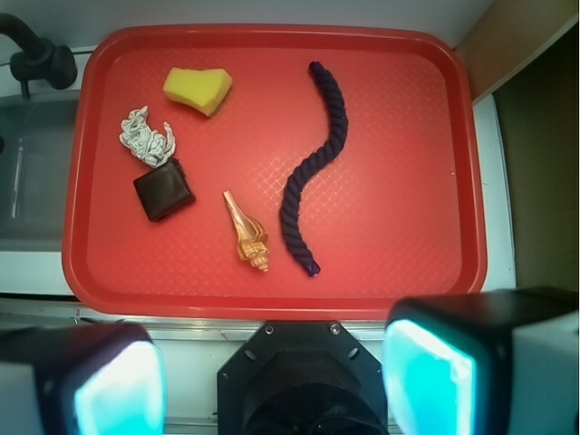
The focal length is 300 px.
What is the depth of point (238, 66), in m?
0.315
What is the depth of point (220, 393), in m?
0.264
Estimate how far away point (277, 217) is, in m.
0.296
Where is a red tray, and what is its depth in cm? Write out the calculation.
Position in the image: (272, 290)
Opposite edges: (70, 170), (478, 174)
Apparent size = √((478 - 70)² + (174 - 170)²) = 408 px
Actual size ≈ 41.4 cm
Depth = focal length × actual size / apparent size = 300 × 41.4 / 408 = 30.4 cm
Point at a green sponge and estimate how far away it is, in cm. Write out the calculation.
Position in the image: (198, 90)
Opposite edges: (170, 72), (225, 97)
Apparent size = √((225 - 170)² + (97 - 72)²) = 60 px
Actual size ≈ 5.8 cm
Depth = focal length × actual size / apparent size = 300 × 5.8 / 60 = 29.0 cm
